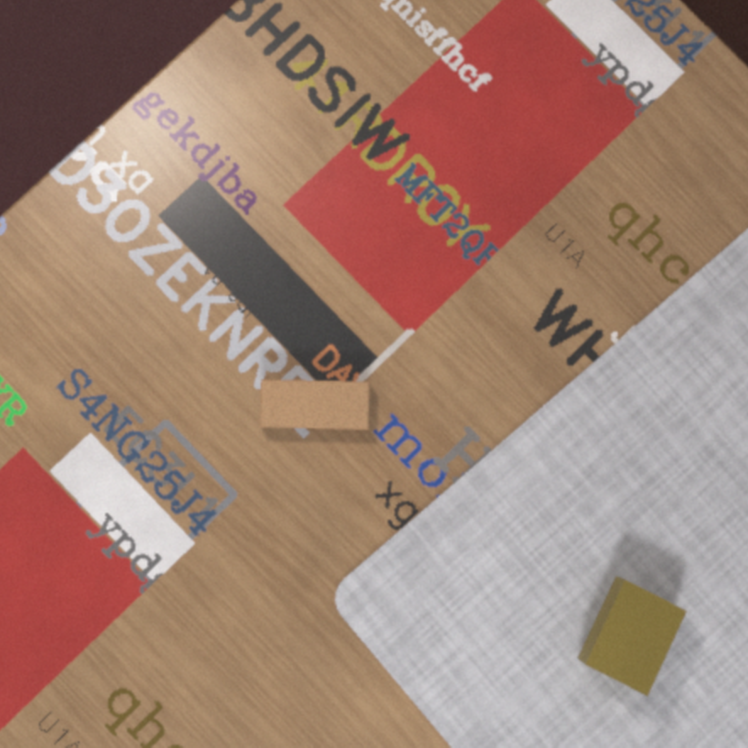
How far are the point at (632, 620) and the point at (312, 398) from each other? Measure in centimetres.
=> 20.0
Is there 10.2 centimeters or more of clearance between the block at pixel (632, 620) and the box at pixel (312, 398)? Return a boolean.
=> true
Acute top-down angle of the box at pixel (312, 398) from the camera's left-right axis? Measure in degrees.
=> 1
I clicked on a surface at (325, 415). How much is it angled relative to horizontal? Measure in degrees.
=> 0
